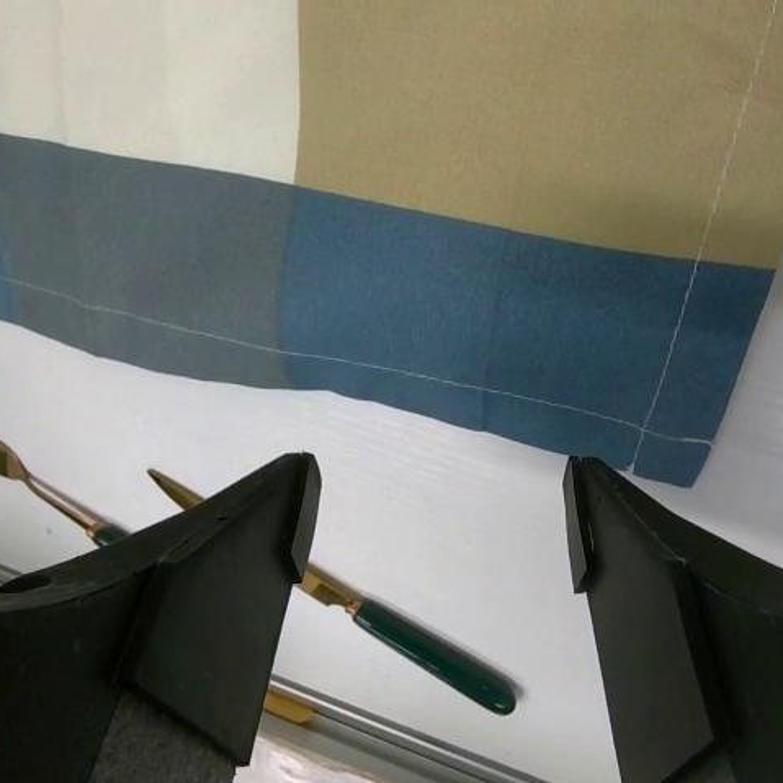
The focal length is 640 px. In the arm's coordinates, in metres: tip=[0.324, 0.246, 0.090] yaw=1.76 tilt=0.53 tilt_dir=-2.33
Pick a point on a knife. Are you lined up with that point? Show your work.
Knife: at (419, 646)
Where the gripper would land: (518, 357)
Offset right in the picture ≈ -0.041 m
Offset up in the picture ≈ -0.145 m
Picture right, in the arm's axes = (cos(yaw), sin(yaw)) = (cos(1.76), sin(1.76)) = (-0.188, 0.982)
Picture up, in the arm's axes = (-sin(yaw), cos(yaw)) = (-0.982, -0.188)
Move = offset right · picture right + offset up · picture up = -0.041 · (-0.188, 0.982) + (-0.145) · (-0.982, -0.188) = (0.150, -0.013) m
New position = tip + move = (0.324, 0.246) + (0.150, -0.013) = (0.474, 0.233) m
Length of the move = √(0.150² + (-0.013)²) = 0.151 m
Lined up (within 0.02 m)? 0.151 ≥ 0.02, so no
